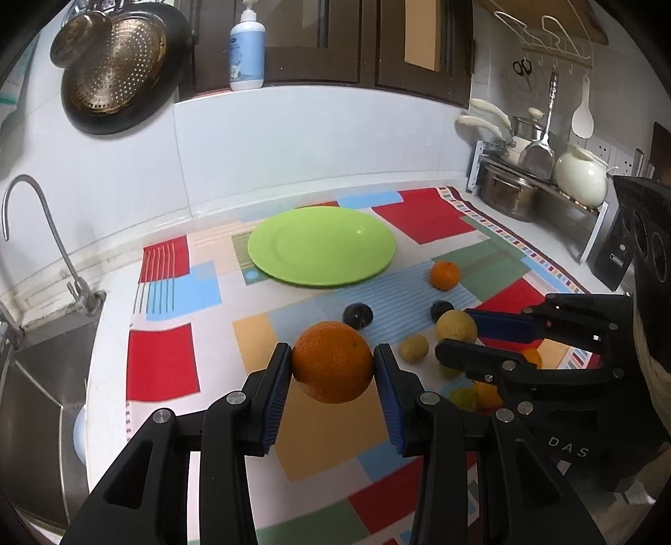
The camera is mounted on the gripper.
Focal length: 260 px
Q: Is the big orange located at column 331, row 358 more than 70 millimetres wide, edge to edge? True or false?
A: false
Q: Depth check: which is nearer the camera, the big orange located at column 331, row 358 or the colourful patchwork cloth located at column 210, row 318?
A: big orange
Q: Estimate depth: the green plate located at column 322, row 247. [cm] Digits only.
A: 38.4
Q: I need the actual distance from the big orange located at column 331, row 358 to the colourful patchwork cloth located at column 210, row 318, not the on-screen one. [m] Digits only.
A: 0.222
